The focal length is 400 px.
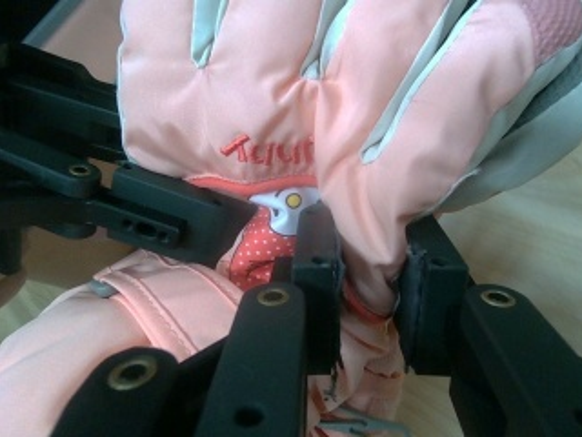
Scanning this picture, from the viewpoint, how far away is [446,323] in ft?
0.24

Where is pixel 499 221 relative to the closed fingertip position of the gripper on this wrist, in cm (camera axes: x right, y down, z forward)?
(8.5, -0.5, 7.7)

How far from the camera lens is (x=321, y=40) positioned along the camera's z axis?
0.259ft

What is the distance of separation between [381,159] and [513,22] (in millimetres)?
34

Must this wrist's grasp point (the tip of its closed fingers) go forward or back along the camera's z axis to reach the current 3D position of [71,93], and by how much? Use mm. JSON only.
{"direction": "forward", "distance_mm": 35}

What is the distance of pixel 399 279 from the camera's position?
85 millimetres

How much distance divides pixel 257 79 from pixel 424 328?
0.195 feet

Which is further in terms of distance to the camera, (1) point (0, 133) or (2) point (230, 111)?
(1) point (0, 133)

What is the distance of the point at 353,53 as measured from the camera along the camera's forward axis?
75 millimetres

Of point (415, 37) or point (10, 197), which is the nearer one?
point (415, 37)

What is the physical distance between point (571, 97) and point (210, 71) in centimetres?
7.3

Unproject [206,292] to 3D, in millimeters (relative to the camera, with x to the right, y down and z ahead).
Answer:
(-19, 17, 94)

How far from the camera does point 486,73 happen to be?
0.07m

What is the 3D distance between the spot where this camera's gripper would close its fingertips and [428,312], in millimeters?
40

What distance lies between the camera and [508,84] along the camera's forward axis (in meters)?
0.07

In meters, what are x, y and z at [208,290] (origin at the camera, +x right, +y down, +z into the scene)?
(-0.019, 0.017, 0.094)

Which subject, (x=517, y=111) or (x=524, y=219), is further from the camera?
(x=524, y=219)

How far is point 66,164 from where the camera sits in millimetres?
107

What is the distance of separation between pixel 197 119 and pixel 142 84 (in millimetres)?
15

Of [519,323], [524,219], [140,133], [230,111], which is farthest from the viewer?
[524,219]

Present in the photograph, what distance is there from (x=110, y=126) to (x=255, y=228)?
0.272 ft

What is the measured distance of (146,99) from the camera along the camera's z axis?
10.0 cm

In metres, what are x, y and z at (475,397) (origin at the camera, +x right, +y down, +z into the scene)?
(0.032, 0.031, 0.065)

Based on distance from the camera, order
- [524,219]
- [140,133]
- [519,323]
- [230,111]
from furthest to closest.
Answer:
1. [524,219]
2. [140,133]
3. [230,111]
4. [519,323]

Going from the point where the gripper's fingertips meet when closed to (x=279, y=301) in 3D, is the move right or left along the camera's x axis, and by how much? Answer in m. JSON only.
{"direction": "left", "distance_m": 0.020}

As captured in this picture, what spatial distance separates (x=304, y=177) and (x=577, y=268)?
0.14 metres

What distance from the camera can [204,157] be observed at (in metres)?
0.09
